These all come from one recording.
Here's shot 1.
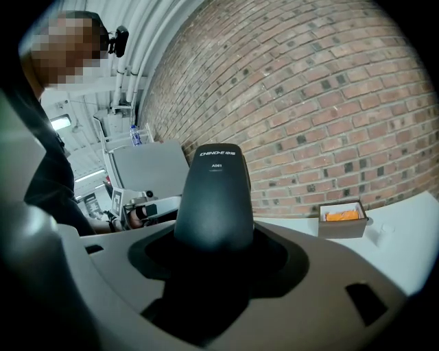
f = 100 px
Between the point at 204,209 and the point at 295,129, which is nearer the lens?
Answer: the point at 204,209
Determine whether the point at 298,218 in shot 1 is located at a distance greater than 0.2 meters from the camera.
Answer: yes
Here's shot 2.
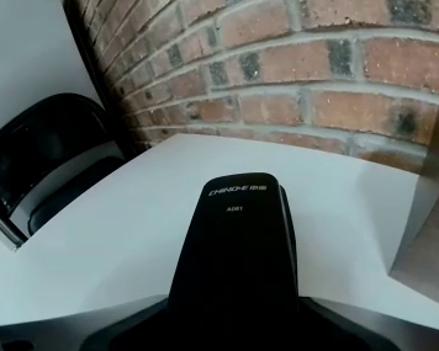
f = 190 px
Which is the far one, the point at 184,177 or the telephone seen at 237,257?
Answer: the point at 184,177
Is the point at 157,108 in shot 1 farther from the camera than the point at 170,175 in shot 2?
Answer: yes
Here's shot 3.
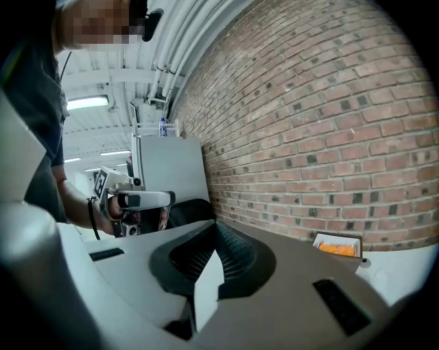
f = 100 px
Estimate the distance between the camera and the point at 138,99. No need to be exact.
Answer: 1.48 meters
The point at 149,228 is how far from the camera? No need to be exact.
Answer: 0.17 meters
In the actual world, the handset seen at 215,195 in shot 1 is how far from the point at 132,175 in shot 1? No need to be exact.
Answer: 0.69 meters
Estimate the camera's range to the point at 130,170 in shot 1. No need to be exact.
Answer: 0.53 meters
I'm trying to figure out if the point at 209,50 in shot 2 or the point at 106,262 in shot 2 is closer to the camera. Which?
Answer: the point at 106,262 in shot 2
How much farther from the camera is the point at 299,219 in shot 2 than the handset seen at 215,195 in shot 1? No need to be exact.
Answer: 0.06 meters
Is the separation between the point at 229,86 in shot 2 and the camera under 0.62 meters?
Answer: yes
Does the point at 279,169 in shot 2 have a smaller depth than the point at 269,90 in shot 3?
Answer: yes
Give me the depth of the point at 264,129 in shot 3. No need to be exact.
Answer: 0.50 meters
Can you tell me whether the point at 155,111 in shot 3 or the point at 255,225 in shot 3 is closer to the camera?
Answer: the point at 255,225 in shot 3
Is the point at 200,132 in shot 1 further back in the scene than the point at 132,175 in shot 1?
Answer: yes
